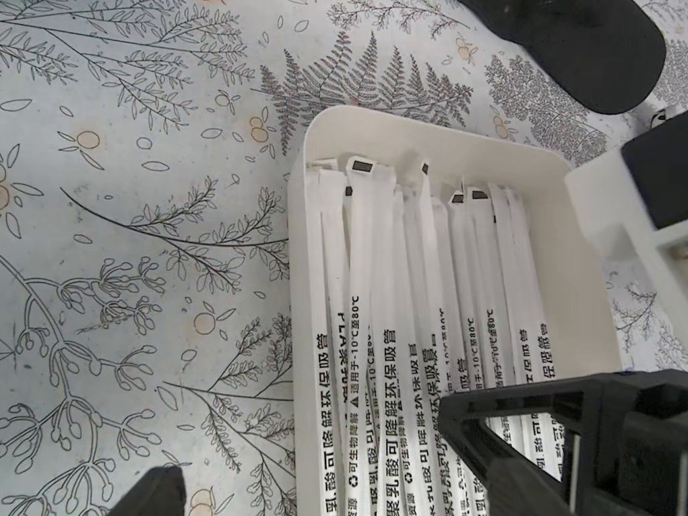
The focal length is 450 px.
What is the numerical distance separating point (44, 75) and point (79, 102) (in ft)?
0.056

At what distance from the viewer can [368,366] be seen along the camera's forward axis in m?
0.221

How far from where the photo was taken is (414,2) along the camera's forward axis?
1.009 ft

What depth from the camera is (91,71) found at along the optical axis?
19.5cm

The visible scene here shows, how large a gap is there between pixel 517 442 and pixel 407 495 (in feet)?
0.247

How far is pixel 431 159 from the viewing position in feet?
0.831

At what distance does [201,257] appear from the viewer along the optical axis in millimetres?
202

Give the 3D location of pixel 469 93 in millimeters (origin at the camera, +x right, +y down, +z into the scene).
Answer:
(87, -107, 312)

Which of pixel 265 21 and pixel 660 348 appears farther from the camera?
pixel 660 348

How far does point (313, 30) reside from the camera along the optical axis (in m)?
0.260

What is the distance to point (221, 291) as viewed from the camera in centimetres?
20.3

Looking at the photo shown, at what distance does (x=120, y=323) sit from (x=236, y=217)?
0.066 meters

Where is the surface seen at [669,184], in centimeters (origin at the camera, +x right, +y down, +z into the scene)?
(9.8, -2.1, 14.0)

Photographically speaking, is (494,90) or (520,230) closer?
(520,230)

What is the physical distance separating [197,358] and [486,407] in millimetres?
119

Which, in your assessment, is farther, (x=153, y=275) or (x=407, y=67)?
(x=407, y=67)

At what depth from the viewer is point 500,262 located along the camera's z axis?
27.6cm

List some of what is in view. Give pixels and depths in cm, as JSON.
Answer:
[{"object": "straws", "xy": [383, 308], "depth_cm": 23.0}, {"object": "storage box", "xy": [583, 273], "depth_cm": 27.4}]
